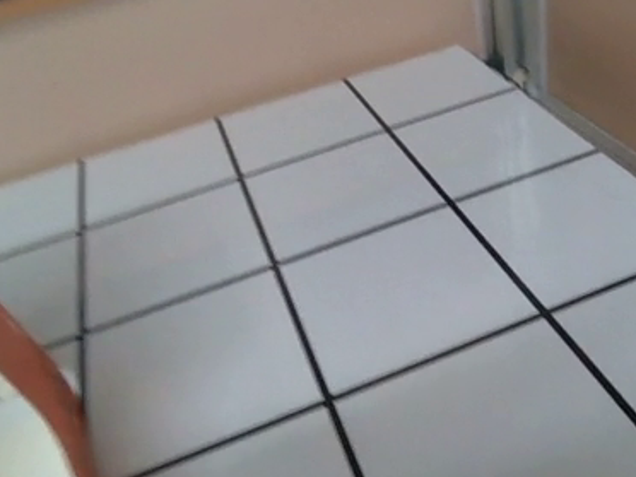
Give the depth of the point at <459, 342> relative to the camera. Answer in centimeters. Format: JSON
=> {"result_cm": 28.1}
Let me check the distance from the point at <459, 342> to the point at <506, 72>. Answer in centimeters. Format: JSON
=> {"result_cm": 31.8}
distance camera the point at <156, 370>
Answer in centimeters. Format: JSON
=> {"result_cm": 31.3}
